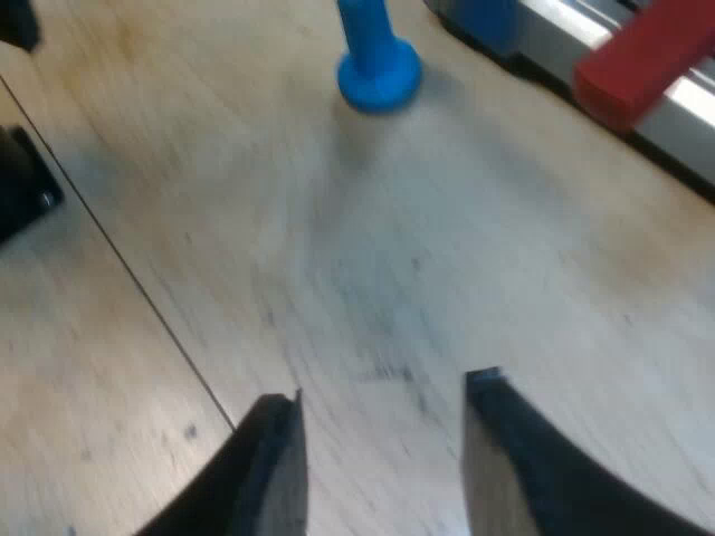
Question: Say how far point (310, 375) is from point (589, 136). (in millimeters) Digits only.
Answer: 195

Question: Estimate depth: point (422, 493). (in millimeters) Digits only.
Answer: 301

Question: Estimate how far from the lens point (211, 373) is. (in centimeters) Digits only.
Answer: 34.9

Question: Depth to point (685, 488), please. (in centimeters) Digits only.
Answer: 28.1

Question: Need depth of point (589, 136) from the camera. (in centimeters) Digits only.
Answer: 36.9

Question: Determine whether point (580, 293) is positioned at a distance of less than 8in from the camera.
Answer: No.

